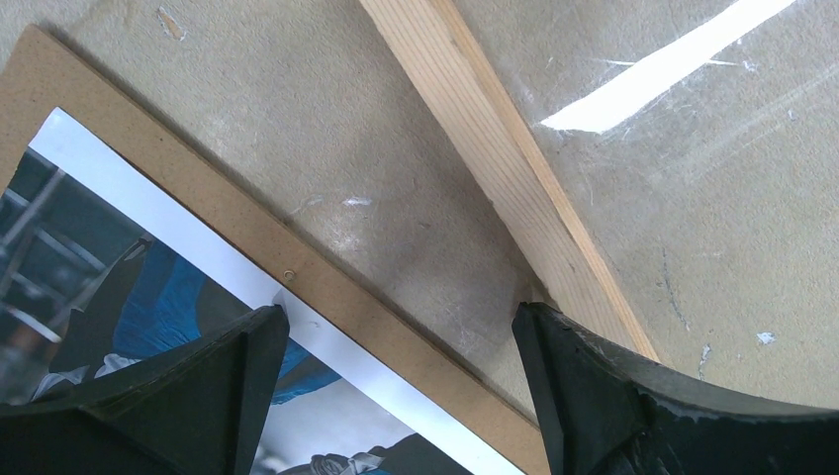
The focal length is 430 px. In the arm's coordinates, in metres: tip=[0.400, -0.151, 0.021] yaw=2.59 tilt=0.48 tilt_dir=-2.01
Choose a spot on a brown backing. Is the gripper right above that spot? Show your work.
Brown backing: pixel (47, 81)
Where the gripper would land: (405, 305)
Gap right in the picture ≈ -0.106 m
Gap up in the picture ≈ 0.075 m
Picture right, in the arm's axes = (cos(yaw), sin(yaw)) = (cos(2.59), sin(2.59)) = (-0.852, 0.524)
Picture up, in the arm's axes = (-sin(yaw), cos(yaw)) = (-0.524, -0.852)
Move = gap right · picture right + gap up · picture up = -0.106 · (-0.852, 0.524) + 0.075 · (-0.524, -0.852) = (0.051, -0.119) m
New position = tip + move = (0.400, -0.151) + (0.051, -0.119) = (0.451, -0.270) m
Distance to move = √(0.051² + (-0.119)²) = 0.129 m
Lined up (within 0.02 m)? 0.129 ≥ 0.02, so no
